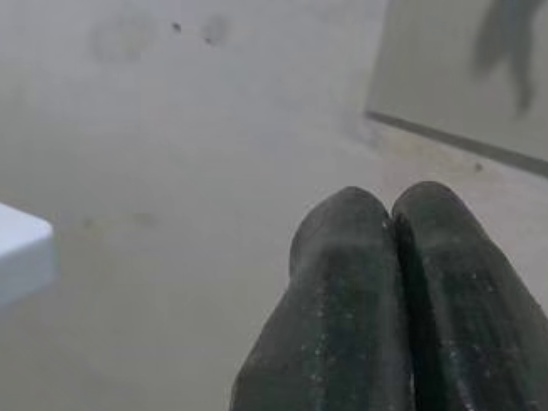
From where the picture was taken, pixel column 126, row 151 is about 607 millimeters away.
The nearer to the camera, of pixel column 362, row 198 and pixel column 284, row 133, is pixel column 362, row 198.
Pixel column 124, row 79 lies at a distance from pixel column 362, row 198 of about 528 millimeters.
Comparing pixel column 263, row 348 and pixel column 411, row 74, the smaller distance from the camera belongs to pixel column 263, row 348.
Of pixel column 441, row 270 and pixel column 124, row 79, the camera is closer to pixel column 441, row 270.
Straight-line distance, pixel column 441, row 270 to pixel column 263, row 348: 20 millimeters.
